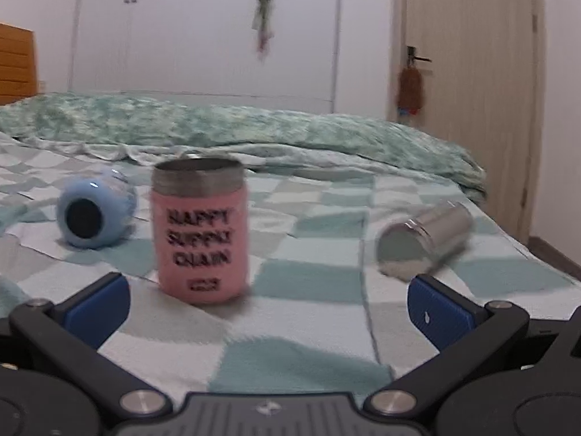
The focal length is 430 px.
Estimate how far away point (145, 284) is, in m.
0.351
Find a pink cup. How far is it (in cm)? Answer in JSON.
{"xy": [202, 232], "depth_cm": 32.7}
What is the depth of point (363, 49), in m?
2.278
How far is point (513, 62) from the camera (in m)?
2.123
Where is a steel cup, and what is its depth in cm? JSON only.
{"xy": [424, 236], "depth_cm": 39.8}
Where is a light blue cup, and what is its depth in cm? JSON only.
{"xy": [94, 213], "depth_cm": 44.5}
